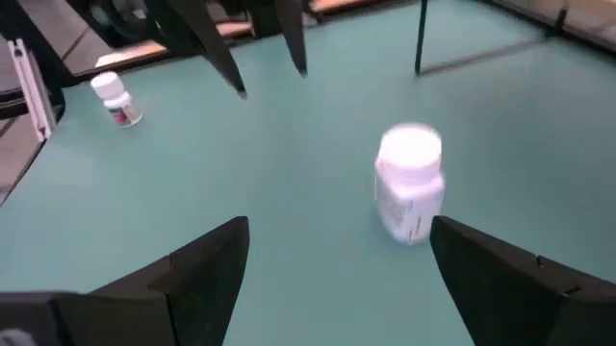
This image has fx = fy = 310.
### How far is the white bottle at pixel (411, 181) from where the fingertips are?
4.1 in

